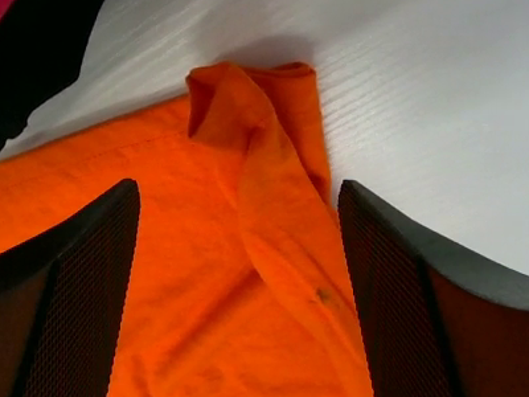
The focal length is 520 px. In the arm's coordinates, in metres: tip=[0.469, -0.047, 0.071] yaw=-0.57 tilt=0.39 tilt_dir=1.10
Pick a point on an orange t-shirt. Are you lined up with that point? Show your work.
Orange t-shirt: pixel (240, 352)
Where the gripper would land: (242, 135)
Error right in the image ~ -0.003 m
Error up in the image ~ -0.138 m
Image right, in the arm's axes = (cos(yaw), sin(yaw)) = (cos(-0.57), sin(-0.57)) = (0.842, -0.540)
Image up, in the arm's axes = (-sin(yaw), cos(yaw)) = (0.540, 0.842)
Move = error right * image right + error up * image up = -0.003 * (0.842, -0.540) + (-0.138) * (0.540, 0.842) = (-0.077, -0.115) m
Goal = tip + move = (0.469, -0.047) + (-0.077, -0.115) = (0.392, -0.162) m
Distance to move = sqrt((-0.077)**2 + (-0.115)**2) = 0.138 m
Lined up (within 0.02 m)? 0.138 >= 0.02, so no
